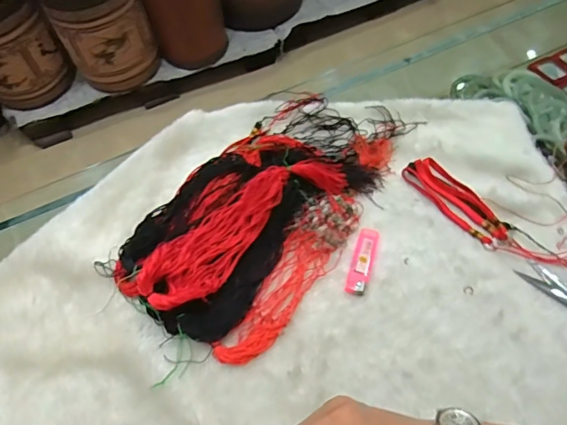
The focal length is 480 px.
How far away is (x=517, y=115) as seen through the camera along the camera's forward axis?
0.628 m

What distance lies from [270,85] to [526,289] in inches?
62.19

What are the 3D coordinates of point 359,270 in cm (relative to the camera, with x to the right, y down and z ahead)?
(8.4, 6.5, 53.7)

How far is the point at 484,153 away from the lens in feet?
1.985

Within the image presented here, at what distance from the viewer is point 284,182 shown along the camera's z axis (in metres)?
0.542

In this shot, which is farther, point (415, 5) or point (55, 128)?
point (415, 5)

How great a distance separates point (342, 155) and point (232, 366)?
0.289 meters

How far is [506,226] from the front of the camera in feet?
1.820

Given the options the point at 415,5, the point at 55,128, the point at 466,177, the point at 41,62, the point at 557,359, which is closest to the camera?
the point at 557,359

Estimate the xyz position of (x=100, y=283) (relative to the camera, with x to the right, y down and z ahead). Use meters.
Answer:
(-0.205, 0.079, 0.538)

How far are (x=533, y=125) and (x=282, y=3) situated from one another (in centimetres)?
127.5

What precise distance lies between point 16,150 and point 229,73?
86.3 cm

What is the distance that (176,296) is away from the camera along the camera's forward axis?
1.591 feet

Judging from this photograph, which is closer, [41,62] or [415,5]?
[41,62]

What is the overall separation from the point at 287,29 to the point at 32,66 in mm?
899

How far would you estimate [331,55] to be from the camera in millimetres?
1972

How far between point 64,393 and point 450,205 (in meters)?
0.472

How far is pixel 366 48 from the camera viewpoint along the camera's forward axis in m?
2.000

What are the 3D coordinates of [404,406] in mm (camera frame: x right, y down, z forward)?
(118, 189, 470)

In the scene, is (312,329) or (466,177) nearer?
(312,329)

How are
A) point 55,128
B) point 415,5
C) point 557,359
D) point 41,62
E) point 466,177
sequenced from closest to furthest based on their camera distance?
point 557,359
point 466,177
point 41,62
point 55,128
point 415,5

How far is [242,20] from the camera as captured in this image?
1774 millimetres

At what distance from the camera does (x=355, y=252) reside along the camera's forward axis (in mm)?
548
